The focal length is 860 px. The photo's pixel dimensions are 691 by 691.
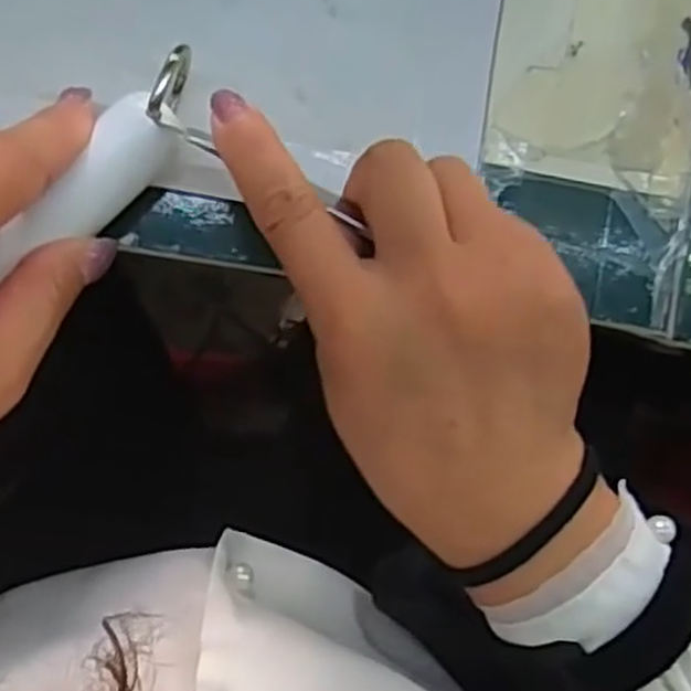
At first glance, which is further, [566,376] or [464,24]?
[464,24]

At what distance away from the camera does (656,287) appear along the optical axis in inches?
12.30

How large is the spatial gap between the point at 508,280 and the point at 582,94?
11.5 cm

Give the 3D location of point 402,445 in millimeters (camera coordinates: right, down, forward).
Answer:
(16, 28, 239)

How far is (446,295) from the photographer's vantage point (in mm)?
228

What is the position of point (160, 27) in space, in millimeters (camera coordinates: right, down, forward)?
(-62, -109, 298)

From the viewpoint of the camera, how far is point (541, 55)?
30.8cm

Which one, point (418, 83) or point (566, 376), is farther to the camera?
point (418, 83)

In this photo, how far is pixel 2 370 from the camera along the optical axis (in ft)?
0.785

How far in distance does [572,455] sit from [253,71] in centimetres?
16.8

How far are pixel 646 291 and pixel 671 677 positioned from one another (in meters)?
0.132

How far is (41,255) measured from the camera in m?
0.260

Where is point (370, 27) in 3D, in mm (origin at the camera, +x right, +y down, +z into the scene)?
(9, -113, 304)

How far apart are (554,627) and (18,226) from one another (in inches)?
7.92

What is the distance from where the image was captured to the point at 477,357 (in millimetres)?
232

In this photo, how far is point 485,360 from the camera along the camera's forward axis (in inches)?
9.18

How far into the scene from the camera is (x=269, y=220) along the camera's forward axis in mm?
248

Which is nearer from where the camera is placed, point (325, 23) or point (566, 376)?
point (566, 376)

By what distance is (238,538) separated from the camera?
0.310m

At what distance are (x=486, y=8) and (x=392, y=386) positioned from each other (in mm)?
157

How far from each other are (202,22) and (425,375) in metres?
0.154
